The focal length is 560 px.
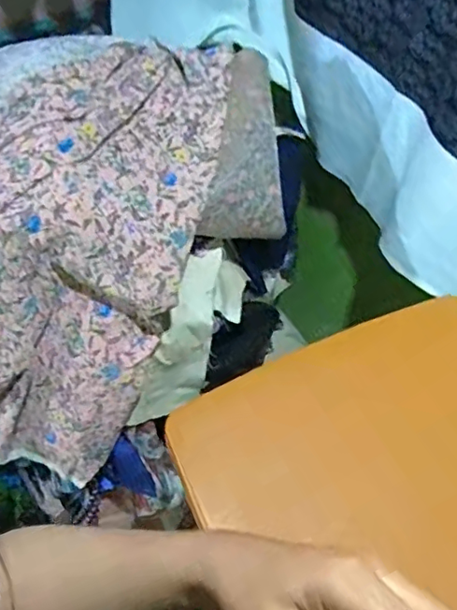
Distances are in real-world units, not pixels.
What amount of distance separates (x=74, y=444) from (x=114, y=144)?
48.8cm

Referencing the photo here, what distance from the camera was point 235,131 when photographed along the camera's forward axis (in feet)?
2.940

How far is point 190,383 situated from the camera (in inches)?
38.12

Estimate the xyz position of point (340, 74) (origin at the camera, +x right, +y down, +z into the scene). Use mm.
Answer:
(196, -409, 1068)

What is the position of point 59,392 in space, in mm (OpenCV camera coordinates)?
(-275, 143, 885)

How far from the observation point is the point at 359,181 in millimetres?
1107

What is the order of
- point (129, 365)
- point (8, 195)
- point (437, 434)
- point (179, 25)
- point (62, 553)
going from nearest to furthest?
point (62, 553)
point (437, 434)
point (8, 195)
point (129, 365)
point (179, 25)

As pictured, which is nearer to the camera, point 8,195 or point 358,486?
point 358,486

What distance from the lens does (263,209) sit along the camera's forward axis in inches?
36.66

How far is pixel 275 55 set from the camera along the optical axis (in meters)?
1.240

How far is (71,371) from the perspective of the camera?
864mm

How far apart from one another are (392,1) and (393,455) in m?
0.680

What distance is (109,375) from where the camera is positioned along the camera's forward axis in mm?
873

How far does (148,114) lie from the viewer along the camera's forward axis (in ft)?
2.921

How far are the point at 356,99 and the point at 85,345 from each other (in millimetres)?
652

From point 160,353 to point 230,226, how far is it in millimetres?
229

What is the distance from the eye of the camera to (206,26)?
3.872 feet

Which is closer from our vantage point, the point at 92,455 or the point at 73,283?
the point at 73,283

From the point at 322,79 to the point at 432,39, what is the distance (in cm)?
28.0

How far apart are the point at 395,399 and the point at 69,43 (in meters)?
0.742

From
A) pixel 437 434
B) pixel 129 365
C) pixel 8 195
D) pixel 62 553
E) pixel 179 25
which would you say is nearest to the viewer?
pixel 62 553

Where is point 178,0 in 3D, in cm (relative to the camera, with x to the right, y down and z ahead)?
(-10.3, -58.8, 113.7)

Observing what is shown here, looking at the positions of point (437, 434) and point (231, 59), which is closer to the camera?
point (437, 434)
